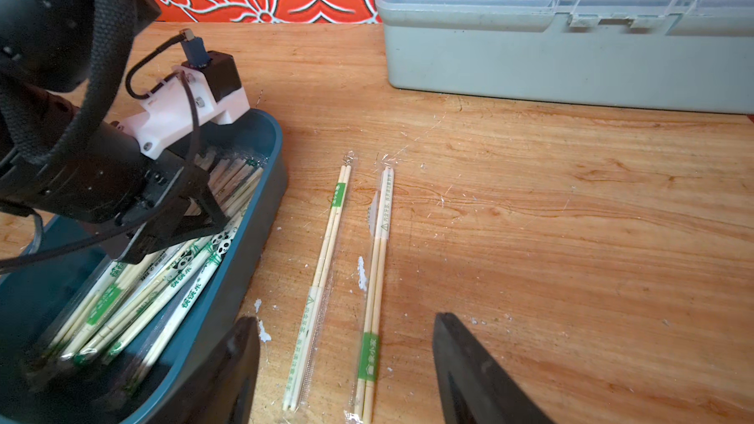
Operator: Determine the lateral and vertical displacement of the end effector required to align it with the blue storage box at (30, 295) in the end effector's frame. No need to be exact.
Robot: 24 cm to the left / 9 cm down.
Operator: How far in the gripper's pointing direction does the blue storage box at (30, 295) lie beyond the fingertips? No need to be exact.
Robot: 9 cm.
